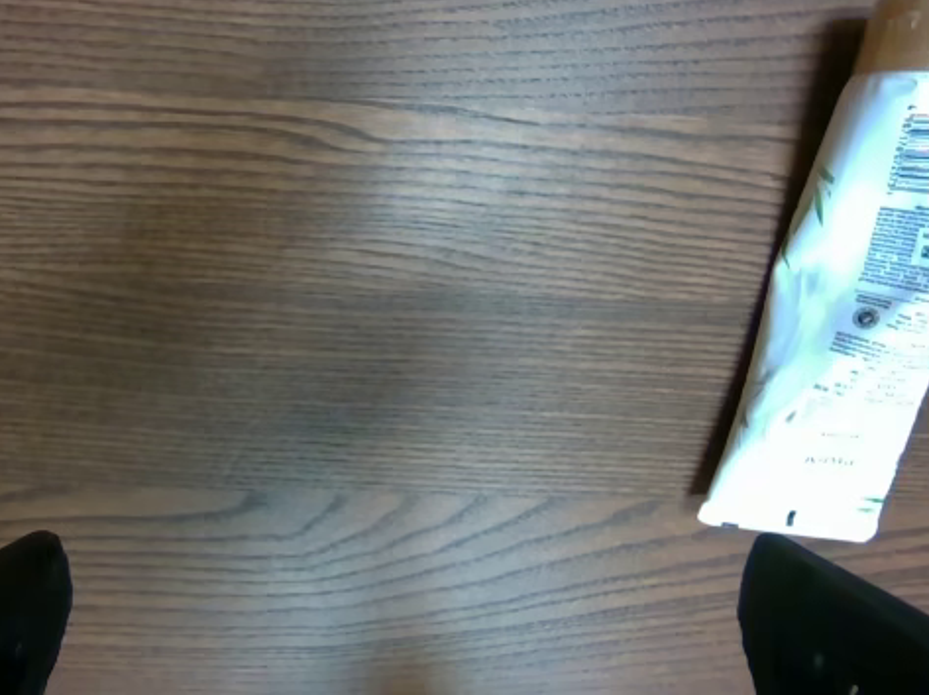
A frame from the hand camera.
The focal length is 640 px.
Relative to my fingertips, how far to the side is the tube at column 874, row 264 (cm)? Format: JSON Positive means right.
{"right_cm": 17.8}
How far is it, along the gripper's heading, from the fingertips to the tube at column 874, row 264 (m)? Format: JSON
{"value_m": 0.153}
